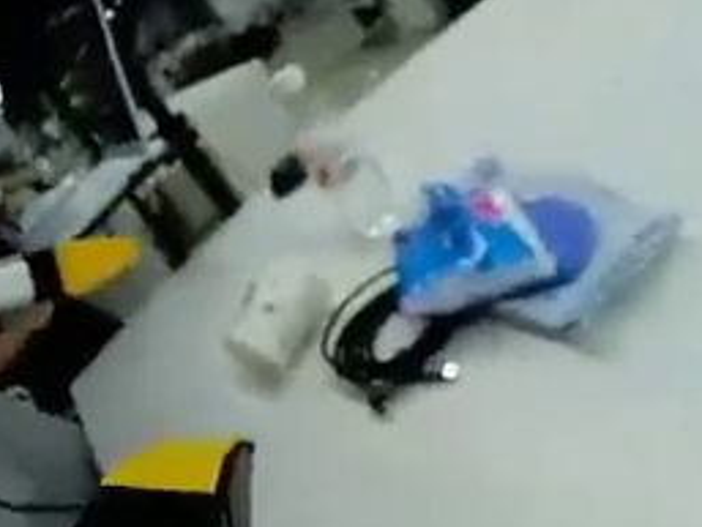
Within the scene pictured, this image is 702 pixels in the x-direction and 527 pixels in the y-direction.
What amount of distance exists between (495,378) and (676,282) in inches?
4.91

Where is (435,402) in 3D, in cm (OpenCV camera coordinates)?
(5.1, 8.9, 35.6)

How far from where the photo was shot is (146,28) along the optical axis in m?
4.768

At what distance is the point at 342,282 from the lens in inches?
20.93

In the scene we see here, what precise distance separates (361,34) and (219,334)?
4773 millimetres

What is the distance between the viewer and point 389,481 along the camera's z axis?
33.0 cm

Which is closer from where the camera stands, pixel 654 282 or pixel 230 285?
pixel 654 282

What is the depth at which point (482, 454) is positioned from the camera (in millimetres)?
306

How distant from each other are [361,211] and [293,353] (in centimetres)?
15.8

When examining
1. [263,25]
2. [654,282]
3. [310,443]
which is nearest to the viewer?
[654,282]

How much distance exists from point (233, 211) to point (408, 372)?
72.4 centimetres

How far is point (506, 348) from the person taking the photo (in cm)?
35.6

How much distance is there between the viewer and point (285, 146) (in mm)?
2257

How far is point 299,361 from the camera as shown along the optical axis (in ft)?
1.562

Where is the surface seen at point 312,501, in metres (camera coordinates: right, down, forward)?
(-0.030, 0.152, 0.350)

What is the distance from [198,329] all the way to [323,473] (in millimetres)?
314

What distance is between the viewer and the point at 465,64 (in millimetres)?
816

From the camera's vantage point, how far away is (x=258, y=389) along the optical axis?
0.479 meters

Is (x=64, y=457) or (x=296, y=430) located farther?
(x=64, y=457)

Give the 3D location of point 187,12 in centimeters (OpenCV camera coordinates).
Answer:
(-160.4, -221.5, 482.8)

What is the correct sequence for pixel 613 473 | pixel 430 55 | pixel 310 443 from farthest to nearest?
pixel 430 55, pixel 310 443, pixel 613 473

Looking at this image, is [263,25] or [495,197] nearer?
[495,197]

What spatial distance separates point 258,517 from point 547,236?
0.931ft
